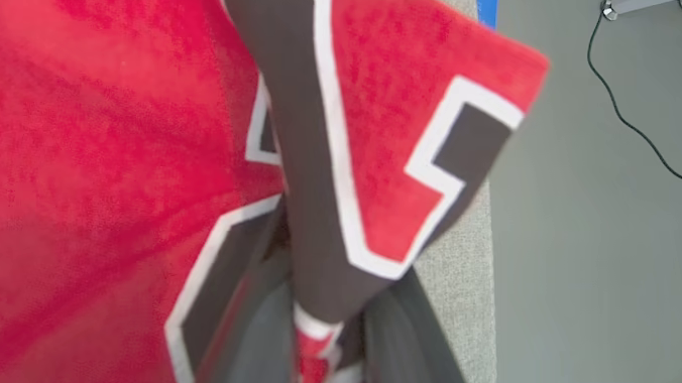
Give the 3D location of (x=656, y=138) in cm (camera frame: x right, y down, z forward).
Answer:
(67.7, -11.5, 109.5)

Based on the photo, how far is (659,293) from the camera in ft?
3.41

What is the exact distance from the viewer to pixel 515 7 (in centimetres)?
97.1

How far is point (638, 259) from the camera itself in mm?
1051

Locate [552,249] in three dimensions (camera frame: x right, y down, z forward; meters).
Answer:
(0.372, 0.101, 0.916)

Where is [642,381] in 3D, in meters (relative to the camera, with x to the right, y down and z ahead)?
(0.559, 0.352, 0.985)

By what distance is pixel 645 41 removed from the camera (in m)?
1.12

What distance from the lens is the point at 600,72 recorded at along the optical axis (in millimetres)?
1031

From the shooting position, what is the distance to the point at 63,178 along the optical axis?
131 mm

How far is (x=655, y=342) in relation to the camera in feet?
3.29

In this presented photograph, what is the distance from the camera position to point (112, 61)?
12.8cm

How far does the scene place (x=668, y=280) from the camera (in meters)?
1.06
